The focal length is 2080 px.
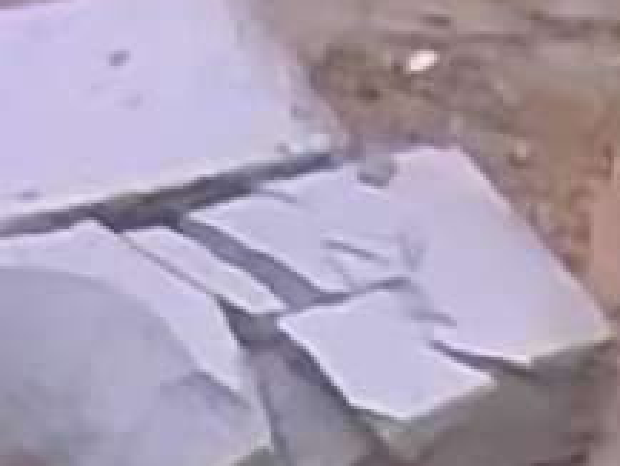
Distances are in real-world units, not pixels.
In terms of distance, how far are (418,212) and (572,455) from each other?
16.7 centimetres

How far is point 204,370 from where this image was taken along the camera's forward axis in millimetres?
1139

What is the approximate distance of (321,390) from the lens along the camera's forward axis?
1126 millimetres

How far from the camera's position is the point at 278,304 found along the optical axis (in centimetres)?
116.6

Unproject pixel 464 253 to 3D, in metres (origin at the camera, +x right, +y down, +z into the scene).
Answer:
(0.089, 0.012, 1.218)

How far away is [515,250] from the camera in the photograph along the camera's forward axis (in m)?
1.231

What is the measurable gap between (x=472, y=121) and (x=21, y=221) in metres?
0.398

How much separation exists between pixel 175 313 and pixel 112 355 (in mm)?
43

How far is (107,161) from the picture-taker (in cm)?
129.4

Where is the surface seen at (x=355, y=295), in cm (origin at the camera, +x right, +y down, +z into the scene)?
(2.6, 3.6, 119.6)

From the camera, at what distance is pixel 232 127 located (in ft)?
4.205

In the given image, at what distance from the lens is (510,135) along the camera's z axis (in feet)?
4.781

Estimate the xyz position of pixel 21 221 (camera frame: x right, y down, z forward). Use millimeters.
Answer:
(-166, -7, 1192)

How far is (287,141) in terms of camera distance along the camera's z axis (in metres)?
1.274

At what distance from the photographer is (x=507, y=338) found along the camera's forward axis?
1.156 m
